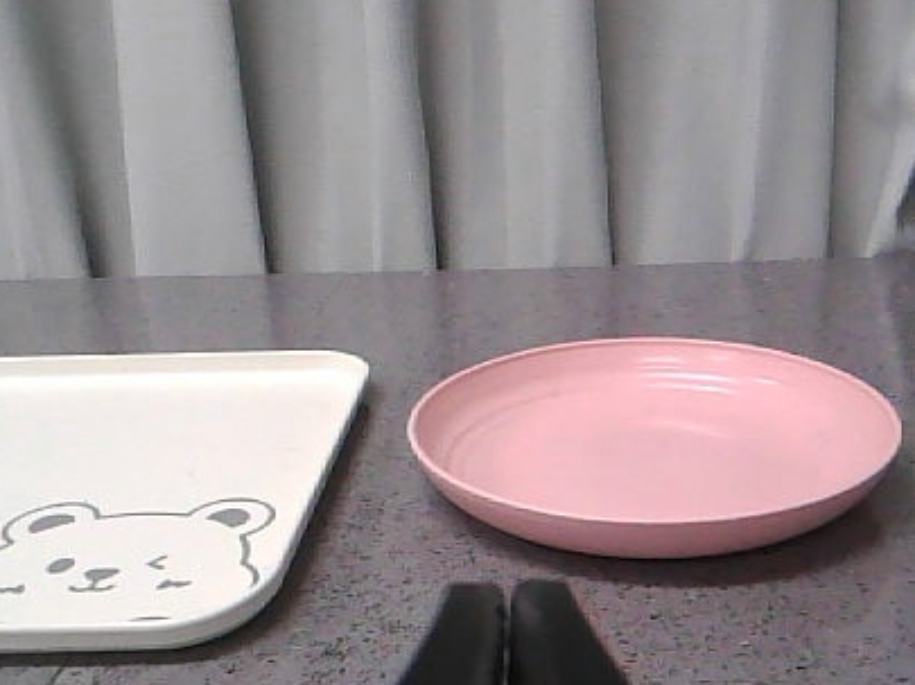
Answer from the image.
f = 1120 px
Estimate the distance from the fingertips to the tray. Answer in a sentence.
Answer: That's about 43.5 centimeters.
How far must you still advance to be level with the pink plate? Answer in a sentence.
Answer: That'd be 34.8 centimeters.
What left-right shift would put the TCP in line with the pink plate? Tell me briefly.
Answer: Probably 6.9 centimeters to the right.
